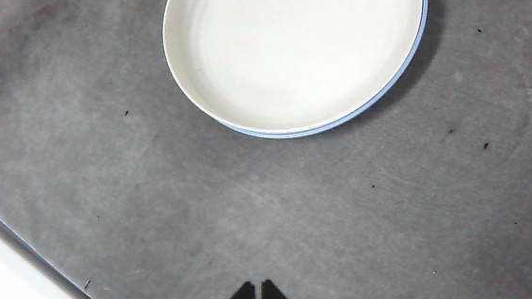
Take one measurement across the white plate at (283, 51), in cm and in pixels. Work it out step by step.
Real size ≈ 19.4 cm
Edges: (165, 51), (413, 51)
Apparent size = 413 - 165 = 248 px
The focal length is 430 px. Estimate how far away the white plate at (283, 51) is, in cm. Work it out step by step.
Distance = focal length * real size / apparent size = 430 * 19.4 / 248 = 33.6 cm
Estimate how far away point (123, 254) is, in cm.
36.3
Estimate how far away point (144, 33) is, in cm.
41.6
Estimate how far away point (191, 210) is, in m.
0.353
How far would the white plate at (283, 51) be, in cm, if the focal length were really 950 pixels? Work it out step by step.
Distance = focal length * real size / apparent size = 950 * 19.4 / 248 = 74.3 cm
